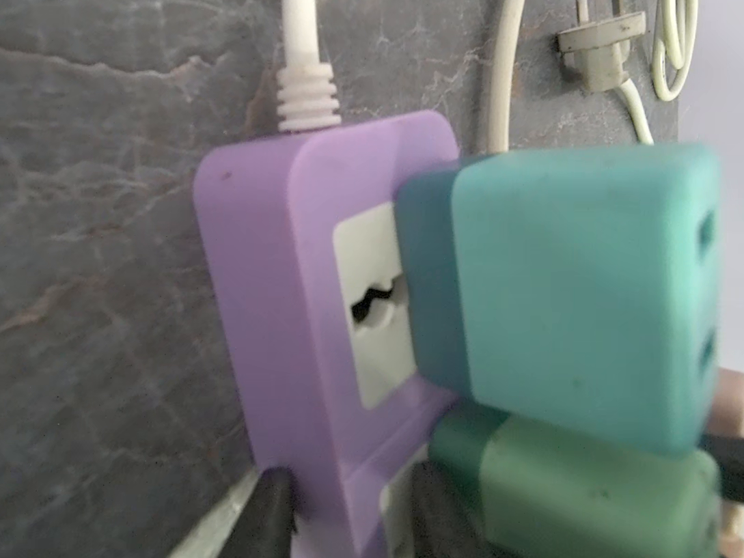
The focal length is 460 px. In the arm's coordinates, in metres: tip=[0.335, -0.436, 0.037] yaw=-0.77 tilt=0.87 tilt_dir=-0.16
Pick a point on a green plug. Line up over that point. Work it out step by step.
Green plug: pixel (594, 509)
Where the gripper would land: (338, 497)
Gap right in the picture ≈ 0.014 m
Gap up in the picture ≈ 0.009 m, after correcting for the viewing angle (in raw pixels, the point is below the landing spot)
Picture right, in the arm's axes = (cos(yaw), sin(yaw)) = (cos(-0.77), sin(-0.77)) = (0.718, -0.696)
Picture up, in the arm's axes = (-sin(yaw), cos(yaw)) = (0.696, 0.718)
Move = gap right × picture right + gap up × picture up = 0.014 × (0.718, -0.696) + 0.009 × (0.696, 0.718) = (0.016, -0.003) m
Goal = tip + move = (0.335, -0.436) + (0.016, -0.003) = (0.351, -0.439) m
Length of the move = √(0.016² + (-0.003)²) = 0.016 m
Already lined up (within 0.02 m)? 0.016 < 0.02, so yes
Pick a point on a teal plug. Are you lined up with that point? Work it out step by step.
Teal plug: pixel (580, 289)
Where the gripper would land: (338, 497)
Gap right in the picture ≈ 0.004 m
Gap up in the picture ≈ 0.043 m
Picture right, in the arm's axes = (cos(yaw), sin(yaw)) = (cos(-0.77), sin(-0.77)) = (0.718, -0.696)
Picture up, in the arm's axes = (-sin(yaw), cos(yaw)) = (0.696, 0.718)
Move = gap right × picture right + gap up × picture up = 0.004 × (0.718, -0.696) + 0.043 × (0.696, 0.718) = (0.033, 0.028) m
Goal = tip + move = (0.335, -0.436) + (0.033, 0.028) = (0.368, -0.408) m
Length of the move = √(0.033² + 0.028²) = 0.043 m
Lined up (within 0.02 m)? 0.043 ≥ 0.02, so no
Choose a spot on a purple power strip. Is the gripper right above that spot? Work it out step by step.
Purple power strip: pixel (281, 283)
Where the gripper would land: (338, 497)
Gap right in the picture ≈ -0.018 m
Gap up in the picture ≈ 0.043 m
Picture right, in the arm's axes = (cos(yaw), sin(yaw)) = (cos(-0.77), sin(-0.77)) = (0.718, -0.696)
Picture up, in the arm's axes = (-sin(yaw), cos(yaw)) = (0.696, 0.718)
Move = gap right × picture right + gap up × picture up = -0.018 × (0.718, -0.696) + 0.043 × (0.696, 0.718) = (0.017, 0.043) m
Goal = tip + move = (0.335, -0.436) + (0.017, 0.043) = (0.352, -0.393) m
Length of the move = √(0.017² + 0.043²) = 0.046 m
Lined up (within 0.02 m)? 0.046 ≥ 0.02, so no
